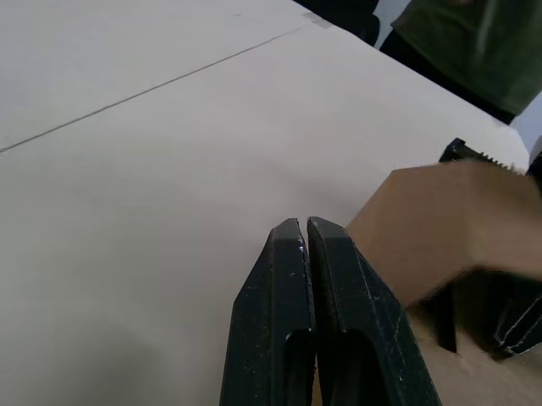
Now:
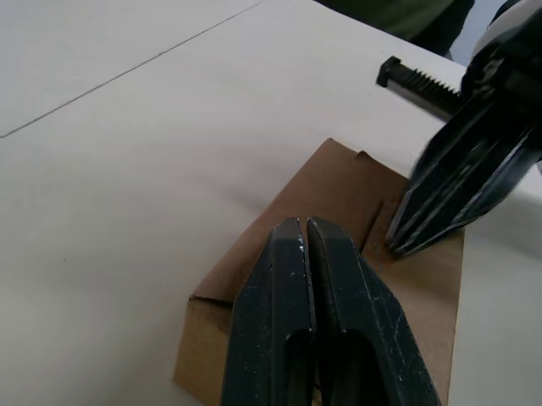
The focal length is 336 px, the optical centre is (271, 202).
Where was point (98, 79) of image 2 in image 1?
[154, 76]
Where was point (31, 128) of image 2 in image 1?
[92, 114]
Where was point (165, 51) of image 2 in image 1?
[216, 58]
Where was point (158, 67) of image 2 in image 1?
[210, 72]
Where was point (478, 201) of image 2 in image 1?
moved
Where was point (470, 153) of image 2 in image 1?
out of view
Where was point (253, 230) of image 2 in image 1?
hidden
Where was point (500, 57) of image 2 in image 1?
out of view
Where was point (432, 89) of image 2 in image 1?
moved
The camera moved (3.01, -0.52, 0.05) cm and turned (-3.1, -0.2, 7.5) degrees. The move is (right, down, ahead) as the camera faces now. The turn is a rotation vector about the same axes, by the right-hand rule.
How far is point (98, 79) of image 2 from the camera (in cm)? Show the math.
In image 1: (154, 76)
Lens distortion: small
Without the rotation = (154, 76) rotated by (3.1, 0.2, -7.5) degrees = (136, 72)
Parallax in x = 136 − 98 = 38 px
Pixels from centre = 136 − 271 = -135 px
Depth = (focal length × move right − pixels from centre × move ahead) / parallax = (336 × 3.01 − (-135) × 0.05) / 38 = (1011.36 − (-6.75)) / 38 = 1018.11 / 38 = 26.8 cm
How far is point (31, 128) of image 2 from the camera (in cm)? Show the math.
In image 1: (92, 114)
Lens distortion: small
Without the rotation = (92, 114) rotated by (3.1, 0.2, -7.5) degrees = (80, 119)
Parallax in x = 80 − 31 = 49 px
Pixels from centre = 80 − 271 = -191 px
Depth = (focal length × move right − pixels from centre × move ahead) / parallax = (336 × 3.01 − (-191) × 0.05) / 49 = (1011.36 − (-9.55)) / 49 = 1020.91 / 49 = 20.8 cm
